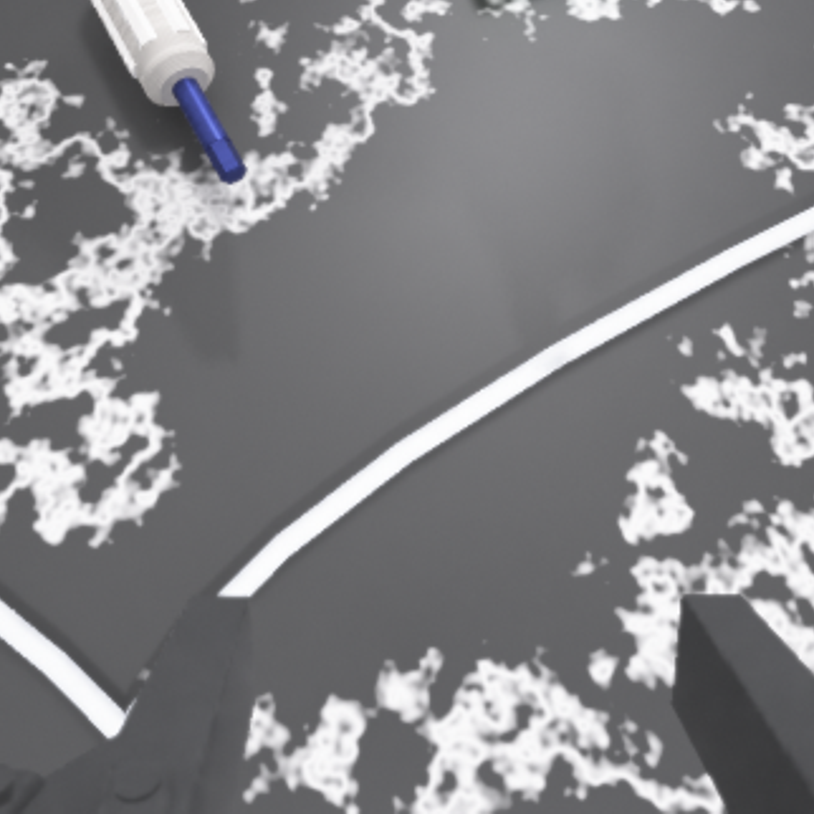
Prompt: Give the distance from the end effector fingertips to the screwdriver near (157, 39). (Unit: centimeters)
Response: 17.3 centimeters

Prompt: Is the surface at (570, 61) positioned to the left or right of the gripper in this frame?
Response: right

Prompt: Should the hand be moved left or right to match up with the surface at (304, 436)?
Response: left

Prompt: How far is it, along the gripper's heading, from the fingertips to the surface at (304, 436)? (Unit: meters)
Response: 0.082 meters

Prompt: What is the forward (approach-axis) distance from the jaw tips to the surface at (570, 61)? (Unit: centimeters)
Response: 14.4 centimeters

